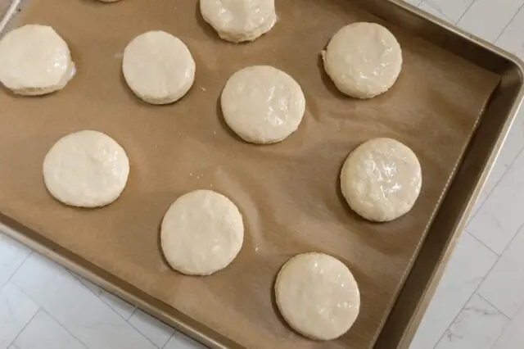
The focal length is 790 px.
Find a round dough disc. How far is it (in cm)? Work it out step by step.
Location: (263, 104)
Opposite edges: (222, 92), (303, 115)
Apparent size = sqrt((303 - 222)**2 + (115 - 92)**2) = 84 px
Actual size ~ 7.0 cm
Distance from the camera = focal length * actual size / apparent size = 790 * 7.0 / 84 = 65.8 cm
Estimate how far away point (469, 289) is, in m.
0.68
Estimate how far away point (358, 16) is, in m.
0.68
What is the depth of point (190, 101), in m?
0.66
